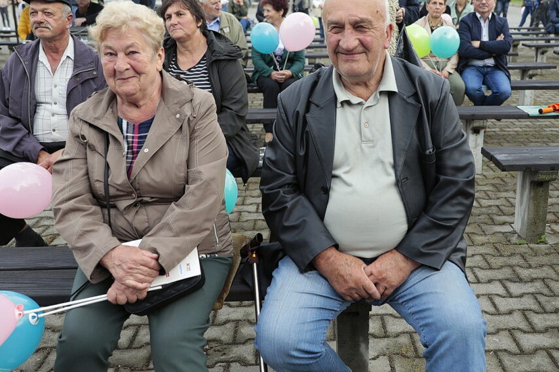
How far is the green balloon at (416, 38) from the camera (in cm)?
591.4
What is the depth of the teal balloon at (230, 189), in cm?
327.0
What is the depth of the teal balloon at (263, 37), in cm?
585.5
